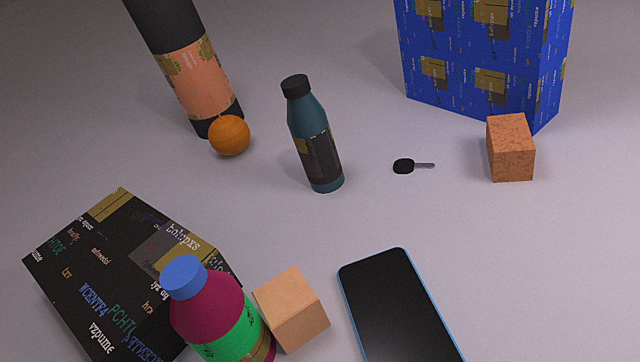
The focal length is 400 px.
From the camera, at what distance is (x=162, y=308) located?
1.140ft

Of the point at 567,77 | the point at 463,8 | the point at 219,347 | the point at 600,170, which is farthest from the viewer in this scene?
the point at 567,77

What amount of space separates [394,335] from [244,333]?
0.402 feet

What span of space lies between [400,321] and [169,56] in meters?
0.477

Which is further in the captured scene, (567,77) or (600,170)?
(567,77)

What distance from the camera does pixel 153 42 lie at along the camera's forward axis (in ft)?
1.843

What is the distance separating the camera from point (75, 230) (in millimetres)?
460

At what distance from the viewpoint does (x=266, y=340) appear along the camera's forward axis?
337 mm

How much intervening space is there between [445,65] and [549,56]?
0.404 feet

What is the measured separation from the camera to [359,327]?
34.0 cm

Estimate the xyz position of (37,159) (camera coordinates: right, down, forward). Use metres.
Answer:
(-0.567, -0.043, 0.793)

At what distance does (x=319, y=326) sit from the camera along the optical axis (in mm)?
349

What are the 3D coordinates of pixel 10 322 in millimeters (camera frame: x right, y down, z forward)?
(-368, 168, 469)

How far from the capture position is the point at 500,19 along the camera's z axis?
0.414 m

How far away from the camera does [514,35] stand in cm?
41.2

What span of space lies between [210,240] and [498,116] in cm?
36.7

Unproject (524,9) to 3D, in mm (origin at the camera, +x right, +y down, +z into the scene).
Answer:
(201, -169, 389)

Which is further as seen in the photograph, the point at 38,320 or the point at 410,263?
the point at 38,320

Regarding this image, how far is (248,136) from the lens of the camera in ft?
1.962

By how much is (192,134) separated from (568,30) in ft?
1.863

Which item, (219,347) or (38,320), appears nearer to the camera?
(219,347)

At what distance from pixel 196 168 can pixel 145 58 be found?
0.662 metres

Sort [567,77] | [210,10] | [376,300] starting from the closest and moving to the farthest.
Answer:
[376,300] < [567,77] < [210,10]
